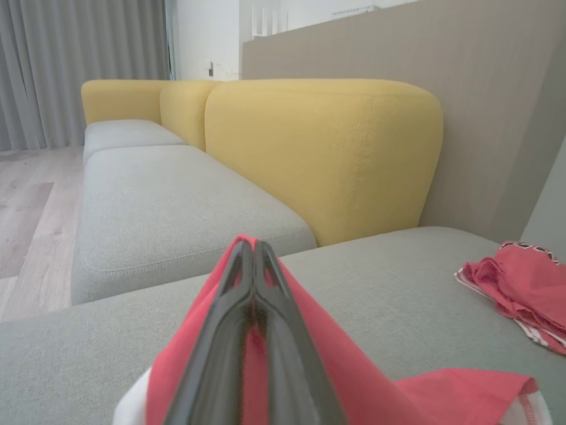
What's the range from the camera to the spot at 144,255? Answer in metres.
Looks like 0.549 m.
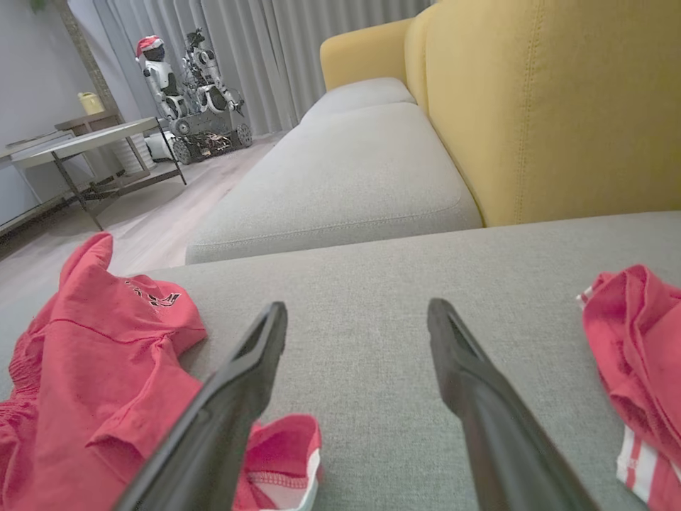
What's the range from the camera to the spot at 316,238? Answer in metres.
Looks like 0.610 m.
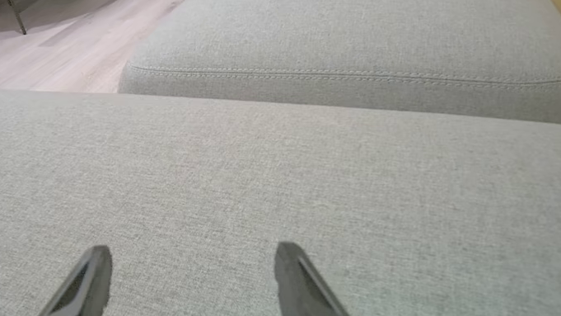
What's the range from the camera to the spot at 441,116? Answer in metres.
Looks like 0.330 m.
